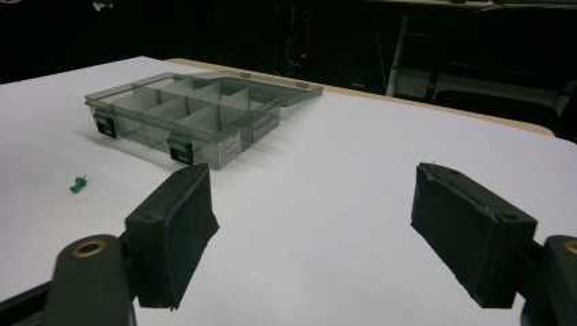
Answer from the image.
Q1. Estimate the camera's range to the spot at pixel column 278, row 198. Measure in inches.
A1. 10 in

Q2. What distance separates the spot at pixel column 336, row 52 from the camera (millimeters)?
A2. 1628 mm

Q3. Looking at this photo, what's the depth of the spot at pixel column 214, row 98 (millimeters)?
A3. 397 mm

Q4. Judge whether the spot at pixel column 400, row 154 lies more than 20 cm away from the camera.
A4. yes

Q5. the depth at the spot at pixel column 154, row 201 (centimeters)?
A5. 7 cm

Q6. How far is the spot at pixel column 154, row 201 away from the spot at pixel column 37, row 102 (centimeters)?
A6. 50 cm

